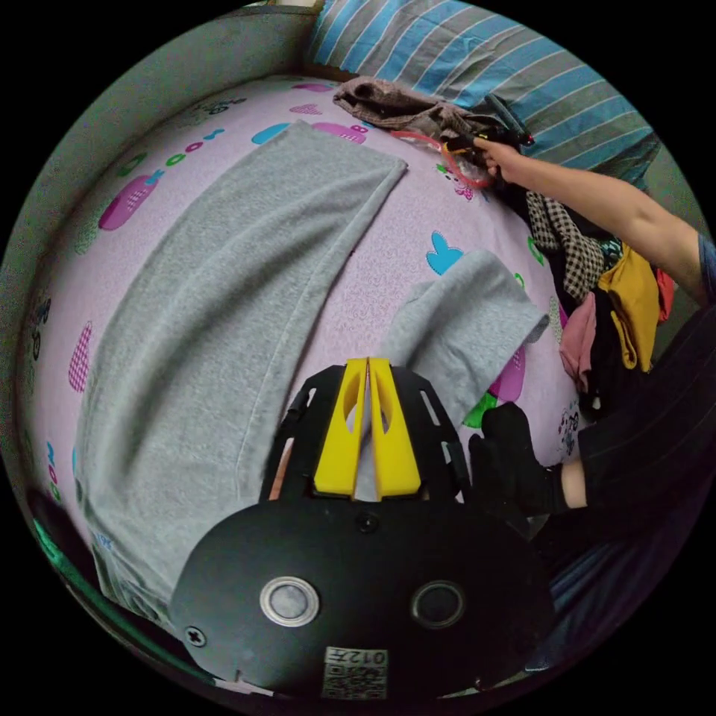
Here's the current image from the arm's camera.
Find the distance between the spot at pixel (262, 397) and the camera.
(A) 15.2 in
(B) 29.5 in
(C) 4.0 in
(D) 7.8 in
(D)
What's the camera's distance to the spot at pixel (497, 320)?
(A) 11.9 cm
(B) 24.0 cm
(B)
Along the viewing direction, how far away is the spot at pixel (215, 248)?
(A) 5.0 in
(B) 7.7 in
(B)
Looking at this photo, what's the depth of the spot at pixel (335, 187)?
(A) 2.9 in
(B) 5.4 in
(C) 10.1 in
(C)
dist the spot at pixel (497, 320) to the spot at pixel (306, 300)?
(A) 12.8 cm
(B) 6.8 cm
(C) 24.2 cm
(C)
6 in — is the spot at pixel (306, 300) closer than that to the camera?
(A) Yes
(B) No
(B)
